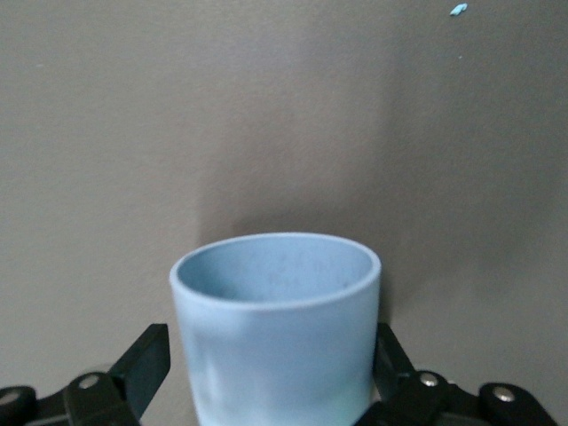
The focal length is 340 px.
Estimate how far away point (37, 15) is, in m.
0.170
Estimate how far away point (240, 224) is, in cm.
17.1
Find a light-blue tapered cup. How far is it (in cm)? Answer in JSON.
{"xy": [277, 310], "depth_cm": 10.7}
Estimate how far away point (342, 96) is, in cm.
16.1
